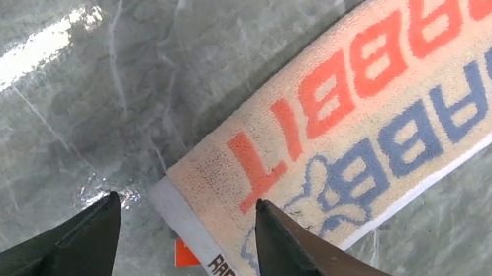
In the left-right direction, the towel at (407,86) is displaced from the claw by 4.9 in right.
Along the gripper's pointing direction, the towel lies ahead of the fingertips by 3.9 in.
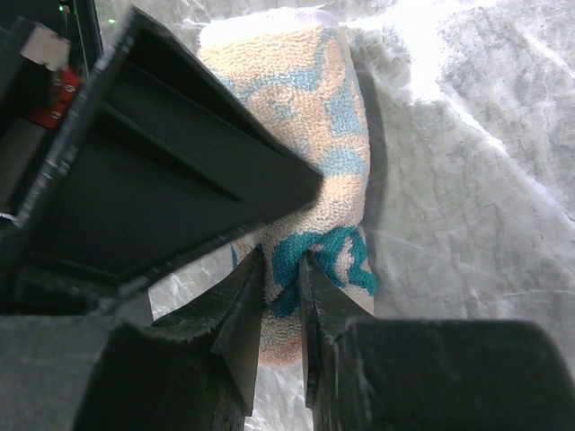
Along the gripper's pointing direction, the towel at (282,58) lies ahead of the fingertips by 1.2 in.
